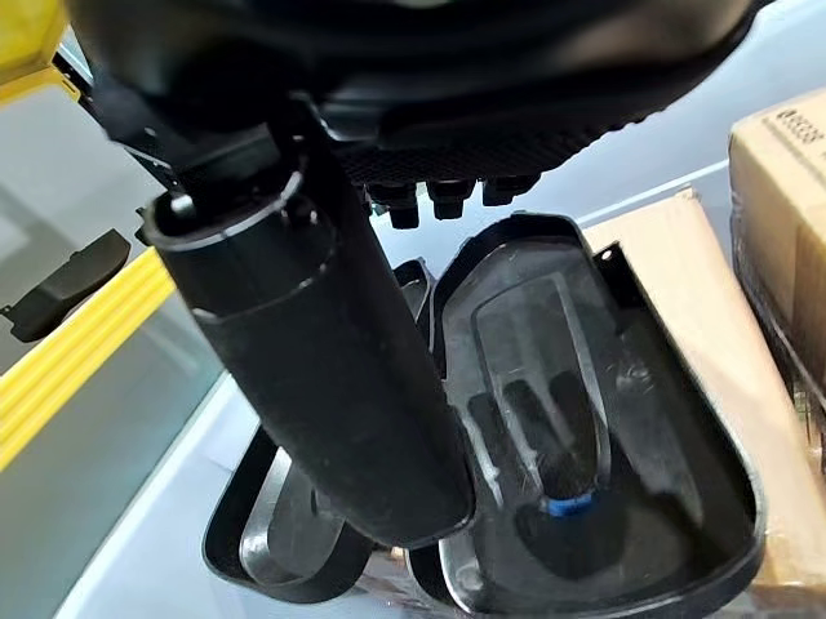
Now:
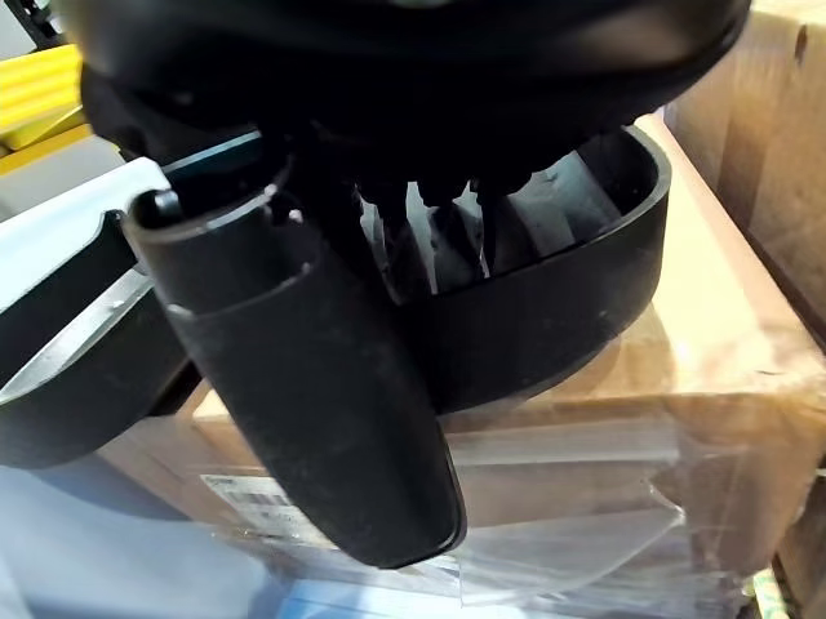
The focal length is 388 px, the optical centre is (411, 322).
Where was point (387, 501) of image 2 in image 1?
on the gripper
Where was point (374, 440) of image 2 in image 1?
on the gripper
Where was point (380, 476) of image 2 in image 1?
on the gripper
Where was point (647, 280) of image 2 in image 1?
[755, 560]
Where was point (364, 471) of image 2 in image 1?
on the gripper
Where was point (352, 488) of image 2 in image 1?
on the gripper
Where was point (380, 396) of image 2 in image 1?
on the gripper
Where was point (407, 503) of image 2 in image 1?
on the gripper
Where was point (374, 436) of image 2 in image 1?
on the gripper
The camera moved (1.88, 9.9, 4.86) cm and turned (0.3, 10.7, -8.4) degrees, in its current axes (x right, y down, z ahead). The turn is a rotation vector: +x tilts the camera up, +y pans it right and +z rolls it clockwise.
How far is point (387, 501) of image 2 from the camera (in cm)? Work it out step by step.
Same point in image 1: it moves with the camera, so can't triangulate
Estimated depth: about 7.8 cm
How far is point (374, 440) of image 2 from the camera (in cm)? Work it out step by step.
Same point in image 1: it moves with the camera, so can't triangulate
Estimated depth: about 6.9 cm
